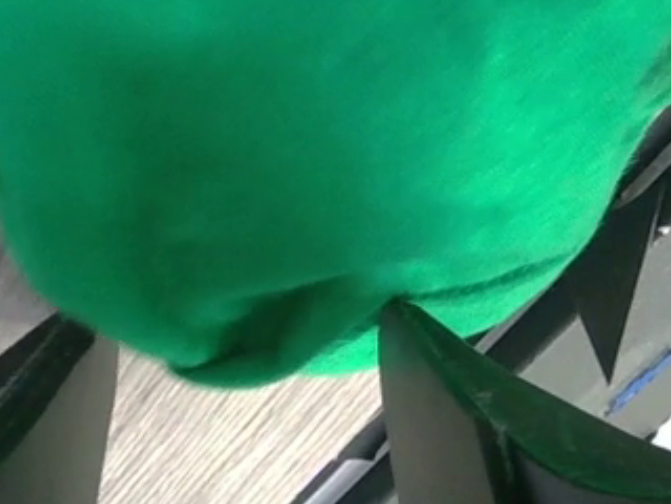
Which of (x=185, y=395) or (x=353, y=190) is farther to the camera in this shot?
(x=185, y=395)

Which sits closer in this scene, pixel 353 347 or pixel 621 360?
pixel 353 347

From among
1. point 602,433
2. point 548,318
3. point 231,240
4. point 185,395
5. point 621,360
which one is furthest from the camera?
point 621,360

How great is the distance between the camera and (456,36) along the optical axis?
9.3 cm

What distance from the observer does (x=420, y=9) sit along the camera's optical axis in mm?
91

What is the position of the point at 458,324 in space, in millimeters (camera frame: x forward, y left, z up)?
(154, -22, -13)

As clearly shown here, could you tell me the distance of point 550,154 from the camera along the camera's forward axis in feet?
0.352

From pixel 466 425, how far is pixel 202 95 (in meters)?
0.048

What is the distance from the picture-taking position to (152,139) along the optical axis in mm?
99

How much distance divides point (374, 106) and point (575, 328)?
16.2 centimetres

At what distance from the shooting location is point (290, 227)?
0.353 ft

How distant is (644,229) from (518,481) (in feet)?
0.549

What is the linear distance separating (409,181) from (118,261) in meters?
0.040

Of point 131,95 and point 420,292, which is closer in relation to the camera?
point 131,95

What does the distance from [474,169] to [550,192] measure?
0.049 ft

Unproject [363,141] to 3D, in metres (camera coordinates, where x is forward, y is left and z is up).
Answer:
(0.100, -0.003, 0.013)

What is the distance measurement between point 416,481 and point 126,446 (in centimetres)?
9.4

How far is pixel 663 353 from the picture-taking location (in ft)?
0.910

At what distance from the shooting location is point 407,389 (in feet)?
0.382

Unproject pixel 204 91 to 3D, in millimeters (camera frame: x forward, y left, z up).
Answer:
(96, 16, 19)

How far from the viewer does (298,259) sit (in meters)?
0.111

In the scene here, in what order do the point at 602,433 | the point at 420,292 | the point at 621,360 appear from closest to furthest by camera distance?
the point at 602,433
the point at 420,292
the point at 621,360

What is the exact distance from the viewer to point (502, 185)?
4.26 inches
